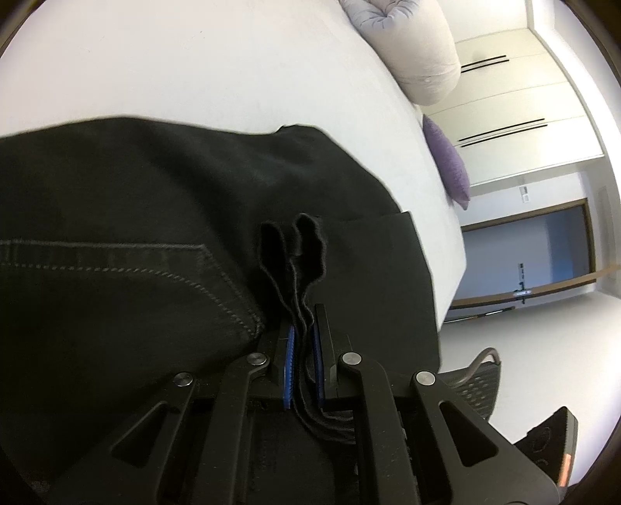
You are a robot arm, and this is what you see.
> Which has the lower depth value, pixel (424, 86) or pixel (401, 200)?
pixel (401, 200)
> Which has the lower depth value, pixel (239, 230) or pixel (234, 72)?
pixel (239, 230)
> Which has the lower depth value, pixel (494, 211) or pixel (298, 250)?
pixel (298, 250)
> Compute the depth of pixel (125, 92) in camera coordinates. (Unit: inches) Digits only.
3.4
> How far is pixel (298, 250) located from pixel (125, 92), in inches? Digits only.
5.8
> What's the as-the-crow-flies distance from pixel (424, 86) to pixel (494, 211), in inches? Digits only.
65.4
